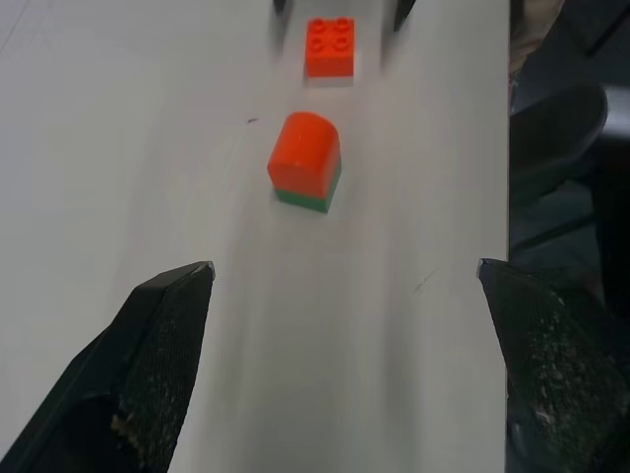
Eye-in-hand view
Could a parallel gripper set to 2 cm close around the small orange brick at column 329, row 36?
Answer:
no
